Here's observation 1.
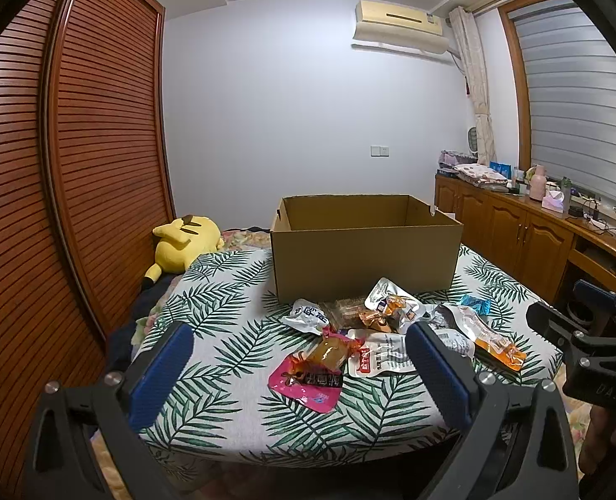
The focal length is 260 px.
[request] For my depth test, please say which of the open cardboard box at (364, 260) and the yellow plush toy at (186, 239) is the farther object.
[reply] the yellow plush toy
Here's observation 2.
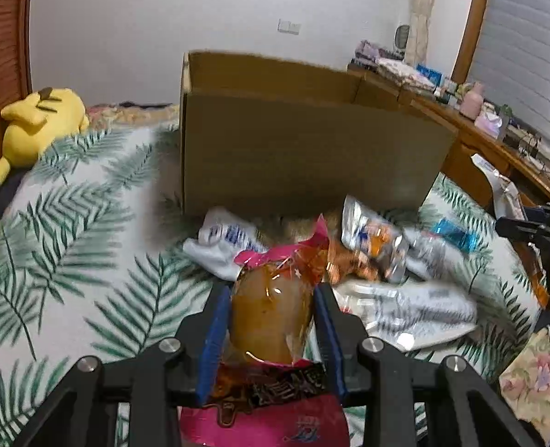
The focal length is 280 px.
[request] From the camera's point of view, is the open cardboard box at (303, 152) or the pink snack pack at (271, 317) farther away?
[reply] the open cardboard box
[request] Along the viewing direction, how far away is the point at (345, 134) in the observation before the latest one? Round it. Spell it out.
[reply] two hundred one centimetres
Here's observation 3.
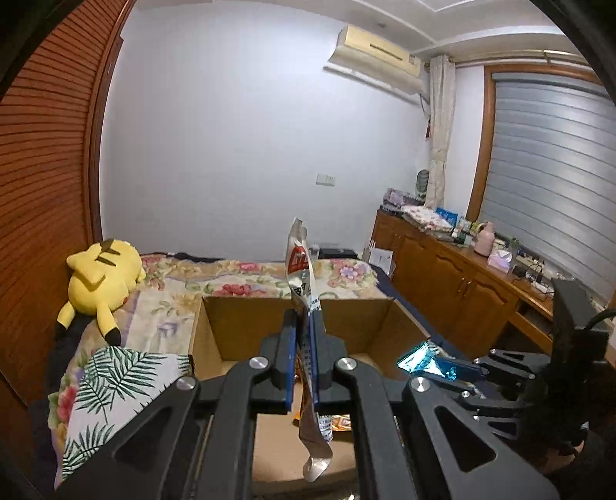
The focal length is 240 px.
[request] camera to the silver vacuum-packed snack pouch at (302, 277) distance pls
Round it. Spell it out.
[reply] thirteen centimetres
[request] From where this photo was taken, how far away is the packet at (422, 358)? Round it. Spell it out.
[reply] eighteen centimetres
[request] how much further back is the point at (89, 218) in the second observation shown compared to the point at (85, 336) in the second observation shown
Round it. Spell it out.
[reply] eight centimetres
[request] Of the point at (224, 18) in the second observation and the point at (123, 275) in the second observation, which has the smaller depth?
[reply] the point at (123, 275) in the second observation
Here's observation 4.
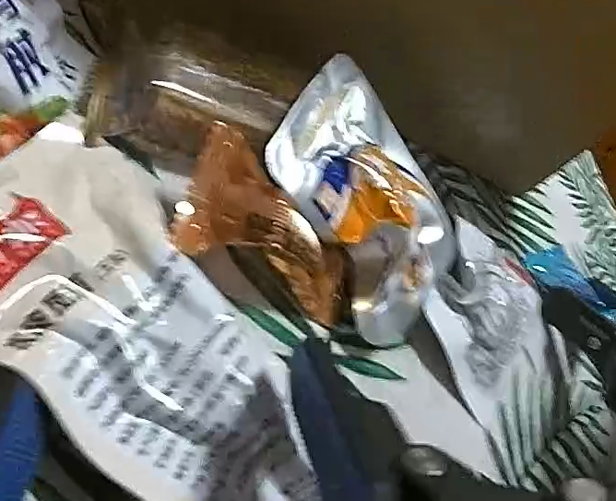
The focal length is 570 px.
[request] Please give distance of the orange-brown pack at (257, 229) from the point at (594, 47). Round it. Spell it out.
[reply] seventeen centimetres
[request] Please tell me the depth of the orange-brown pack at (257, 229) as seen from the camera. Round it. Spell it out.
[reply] fifteen centimetres
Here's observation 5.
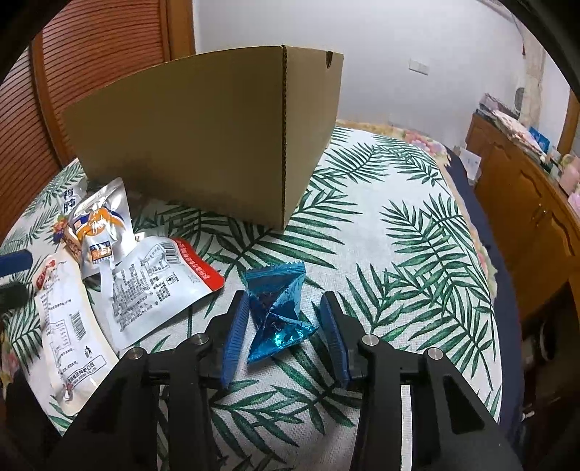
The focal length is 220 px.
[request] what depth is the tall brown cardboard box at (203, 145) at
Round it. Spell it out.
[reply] thirteen centimetres
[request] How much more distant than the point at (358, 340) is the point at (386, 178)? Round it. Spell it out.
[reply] fourteen centimetres
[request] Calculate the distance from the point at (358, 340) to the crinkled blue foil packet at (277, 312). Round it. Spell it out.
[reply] four centimetres
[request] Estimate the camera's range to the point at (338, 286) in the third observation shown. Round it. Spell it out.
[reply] one hundred nineteen centimetres
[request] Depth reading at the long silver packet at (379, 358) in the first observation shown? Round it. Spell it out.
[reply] twenty-eight centimetres
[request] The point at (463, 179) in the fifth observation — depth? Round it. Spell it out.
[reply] seventy-five centimetres
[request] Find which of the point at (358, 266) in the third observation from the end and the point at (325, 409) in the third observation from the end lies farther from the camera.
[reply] the point at (358, 266) in the third observation from the end
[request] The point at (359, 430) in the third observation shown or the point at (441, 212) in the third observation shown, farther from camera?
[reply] the point at (441, 212) in the third observation shown
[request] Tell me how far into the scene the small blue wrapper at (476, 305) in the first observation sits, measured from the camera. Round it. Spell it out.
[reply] thirty-four centimetres
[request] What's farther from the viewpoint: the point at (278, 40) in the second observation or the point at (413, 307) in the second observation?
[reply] the point at (278, 40) in the second observation
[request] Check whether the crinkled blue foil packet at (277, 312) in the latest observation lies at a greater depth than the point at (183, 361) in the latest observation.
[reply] yes
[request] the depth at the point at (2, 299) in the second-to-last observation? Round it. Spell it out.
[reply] ten centimetres
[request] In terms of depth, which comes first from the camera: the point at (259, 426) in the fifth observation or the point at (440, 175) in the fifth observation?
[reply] the point at (259, 426) in the fifth observation
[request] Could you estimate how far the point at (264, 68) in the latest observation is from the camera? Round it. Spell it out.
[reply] eight centimetres
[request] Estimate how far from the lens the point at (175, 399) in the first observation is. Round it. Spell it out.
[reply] twenty-two centimetres
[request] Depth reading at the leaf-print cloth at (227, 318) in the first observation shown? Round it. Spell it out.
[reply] thirty-seven centimetres
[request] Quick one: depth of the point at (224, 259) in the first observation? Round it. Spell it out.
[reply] fifty-seven centimetres
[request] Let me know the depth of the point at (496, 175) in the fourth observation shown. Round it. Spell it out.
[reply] twenty-eight centimetres
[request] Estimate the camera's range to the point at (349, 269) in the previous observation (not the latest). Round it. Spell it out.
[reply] seventeen centimetres
